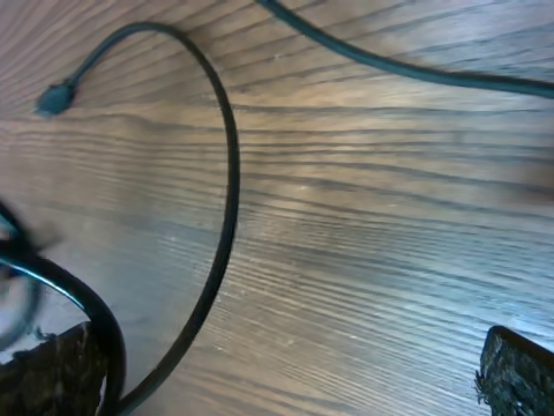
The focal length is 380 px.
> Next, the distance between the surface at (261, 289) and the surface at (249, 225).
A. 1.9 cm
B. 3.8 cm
B.
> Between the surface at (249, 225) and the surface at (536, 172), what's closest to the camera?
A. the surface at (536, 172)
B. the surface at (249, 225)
A.
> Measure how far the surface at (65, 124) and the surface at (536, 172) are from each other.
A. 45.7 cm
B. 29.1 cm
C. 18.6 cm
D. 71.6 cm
B.
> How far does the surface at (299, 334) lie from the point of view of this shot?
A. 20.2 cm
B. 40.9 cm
A.
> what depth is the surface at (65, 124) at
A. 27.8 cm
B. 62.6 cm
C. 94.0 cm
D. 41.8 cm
A.
